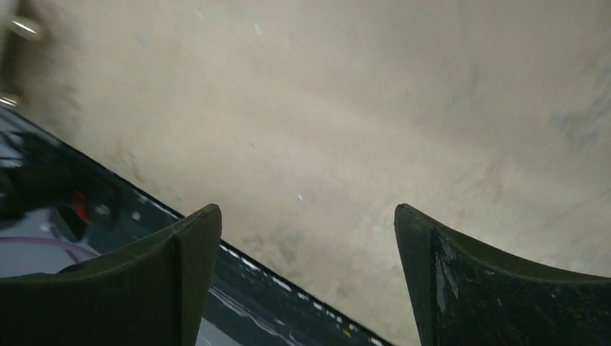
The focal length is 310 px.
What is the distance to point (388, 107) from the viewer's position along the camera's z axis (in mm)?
265

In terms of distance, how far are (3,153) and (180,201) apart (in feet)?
1.044

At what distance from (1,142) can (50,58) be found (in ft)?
0.545

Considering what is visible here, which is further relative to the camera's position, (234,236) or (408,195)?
(234,236)

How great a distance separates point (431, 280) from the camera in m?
0.105

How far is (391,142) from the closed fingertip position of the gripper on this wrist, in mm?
148

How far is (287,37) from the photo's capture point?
0.285 meters

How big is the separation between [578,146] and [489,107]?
66 mm

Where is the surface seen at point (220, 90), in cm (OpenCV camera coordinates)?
(-9.5, -9.1, 32.4)

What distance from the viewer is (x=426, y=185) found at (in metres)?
0.267

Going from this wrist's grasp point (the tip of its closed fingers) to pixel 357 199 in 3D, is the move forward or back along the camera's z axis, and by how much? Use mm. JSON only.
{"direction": "forward", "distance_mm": 144}

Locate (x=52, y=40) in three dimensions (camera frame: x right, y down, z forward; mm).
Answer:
(-339, -181, 405)

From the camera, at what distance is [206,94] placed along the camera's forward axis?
0.332m

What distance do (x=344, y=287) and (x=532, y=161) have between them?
0.661 feet

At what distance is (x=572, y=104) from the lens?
218 millimetres

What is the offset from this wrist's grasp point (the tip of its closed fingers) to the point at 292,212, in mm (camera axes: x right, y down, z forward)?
(-18, 20, 174)

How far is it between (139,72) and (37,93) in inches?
8.13

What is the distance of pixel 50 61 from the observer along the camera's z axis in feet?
1.362

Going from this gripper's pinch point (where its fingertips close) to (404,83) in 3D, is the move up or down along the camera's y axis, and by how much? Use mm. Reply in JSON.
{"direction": "up", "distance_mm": 92}

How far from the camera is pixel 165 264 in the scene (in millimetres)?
92

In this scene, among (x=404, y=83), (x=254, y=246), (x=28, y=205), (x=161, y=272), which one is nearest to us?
(x=161, y=272)

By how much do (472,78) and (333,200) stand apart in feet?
0.509

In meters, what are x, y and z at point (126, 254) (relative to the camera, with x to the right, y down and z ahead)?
(-0.052, 0.021, 0.087)

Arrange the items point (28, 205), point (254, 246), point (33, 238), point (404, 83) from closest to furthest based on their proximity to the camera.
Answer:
point (404, 83) → point (254, 246) → point (28, 205) → point (33, 238)

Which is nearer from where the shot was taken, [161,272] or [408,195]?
[161,272]

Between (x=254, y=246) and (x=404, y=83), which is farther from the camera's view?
(x=254, y=246)

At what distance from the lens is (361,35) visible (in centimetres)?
26.1
